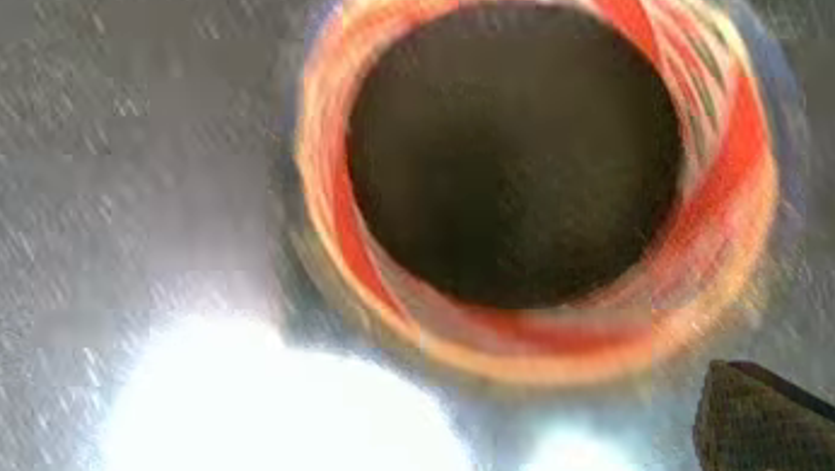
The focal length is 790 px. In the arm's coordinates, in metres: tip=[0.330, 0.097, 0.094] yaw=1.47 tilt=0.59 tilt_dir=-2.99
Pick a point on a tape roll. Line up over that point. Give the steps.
Tape roll: at (536, 341)
Spot straight below the gripper: (383, 320)
Gap right in the image ≈ 0.027 m
Gap up in the image ≈ -0.003 m
Image right, in the arm's axes = (cos(yaw), sin(yaw)) = (cos(1.47), sin(1.47)) = (0.101, 0.995)
Image up, in the arm's axes = (-sin(yaw), cos(yaw)) = (-0.995, 0.101)
Move = gap right × image right + gap up × image up = 0.027 × (0.101, 0.995) + (-0.003) × (-0.995, 0.101) = (0.006, 0.027) m
Goal = tip + move = (0.330, 0.097) + (0.006, 0.027) = (0.336, 0.124) m
Length of the move = √(0.006² + 0.027²) = 0.028 m
Lined up before moving (within 0.02 m)? 0.028 ≥ 0.02, so no
